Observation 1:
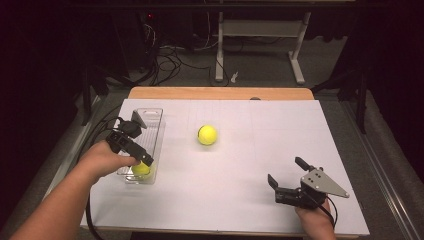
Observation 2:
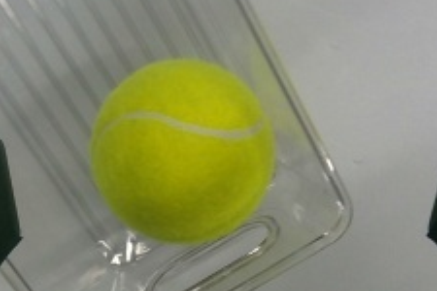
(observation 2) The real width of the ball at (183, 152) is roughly 60 millimetres.
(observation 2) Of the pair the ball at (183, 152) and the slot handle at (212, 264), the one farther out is the slot handle.
